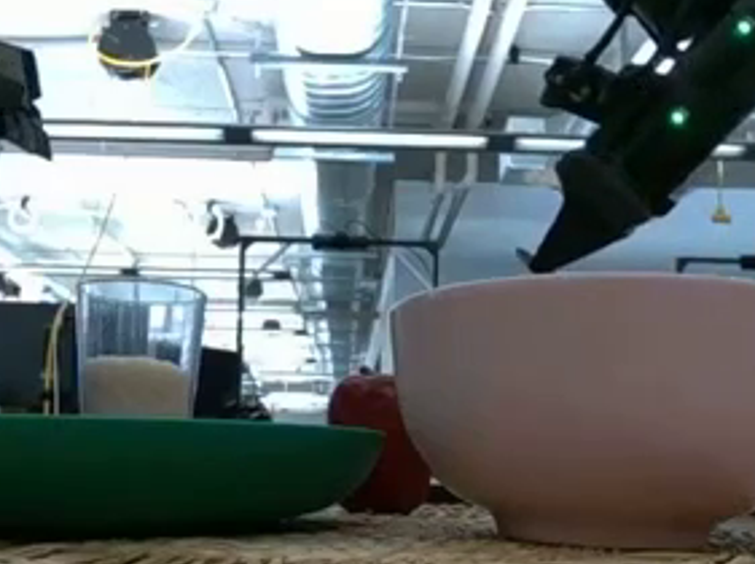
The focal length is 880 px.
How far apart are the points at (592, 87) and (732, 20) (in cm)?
8.3
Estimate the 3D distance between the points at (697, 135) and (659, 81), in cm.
3.9
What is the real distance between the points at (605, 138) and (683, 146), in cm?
4.7
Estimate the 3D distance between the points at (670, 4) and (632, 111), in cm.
6.4
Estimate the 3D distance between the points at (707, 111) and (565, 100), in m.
0.083
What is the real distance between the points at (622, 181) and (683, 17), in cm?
12.2
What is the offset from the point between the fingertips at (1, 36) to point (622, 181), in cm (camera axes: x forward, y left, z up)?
18.6, -27.2, -1.0
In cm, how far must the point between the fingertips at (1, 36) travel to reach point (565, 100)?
34.5
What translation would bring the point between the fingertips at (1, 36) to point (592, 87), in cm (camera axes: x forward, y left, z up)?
22.2, -26.5, 5.5
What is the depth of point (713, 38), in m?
0.508
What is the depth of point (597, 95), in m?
0.537
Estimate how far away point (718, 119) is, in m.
0.521
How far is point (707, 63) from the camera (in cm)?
51.0
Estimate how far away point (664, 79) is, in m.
0.526
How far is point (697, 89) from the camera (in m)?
0.516
